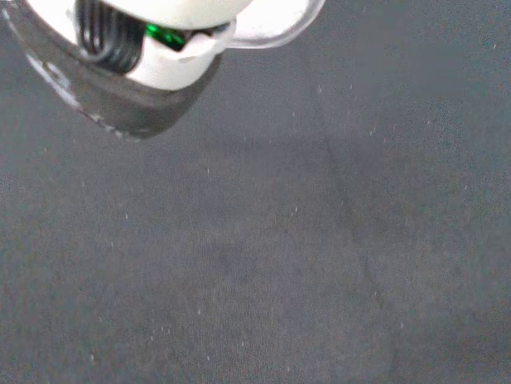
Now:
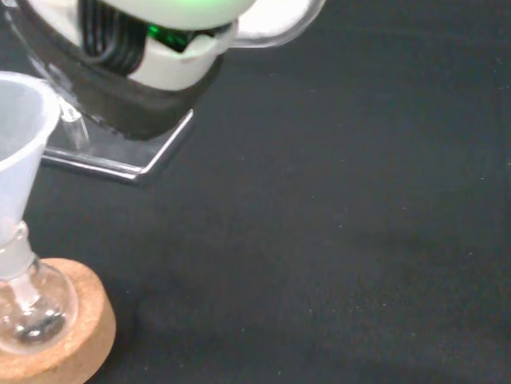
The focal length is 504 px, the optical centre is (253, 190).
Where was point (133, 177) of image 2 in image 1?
out of view
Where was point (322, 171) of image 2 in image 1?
[89, 153]
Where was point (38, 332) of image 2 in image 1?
out of view
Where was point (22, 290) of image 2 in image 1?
out of view
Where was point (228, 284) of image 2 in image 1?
out of view
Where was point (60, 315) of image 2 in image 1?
out of view
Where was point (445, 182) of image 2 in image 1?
[247, 134]
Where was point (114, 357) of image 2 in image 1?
out of view
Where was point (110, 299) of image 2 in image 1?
out of view
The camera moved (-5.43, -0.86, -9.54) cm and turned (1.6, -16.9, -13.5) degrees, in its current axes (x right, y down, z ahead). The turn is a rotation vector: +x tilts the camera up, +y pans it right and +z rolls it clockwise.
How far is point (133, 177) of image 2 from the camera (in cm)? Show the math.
Same point in image 1: out of view, so can't triangulate
Depth by eye ≈ 39.6 cm
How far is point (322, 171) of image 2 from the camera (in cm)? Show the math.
Same point in image 1: (89, 153)
Lens distortion: small
Corrected for the turn = (89, 153) rotated by (-1.6, 16.9, 13.5) degrees = (253, 150)
Shift in x = 253 − 322 = -69 px
Pixels from centre = 253 − 253 = 0 px
Depth = (focal length × move right − pixels from centre × move ahead) ÷ shift = (504 × (-5.43) − 0 × (-9.54)) ÷ (-69) = (-2736.72 − 0) ÷ (-69) = -2736.72 ÷ (-69) = 39.7 cm
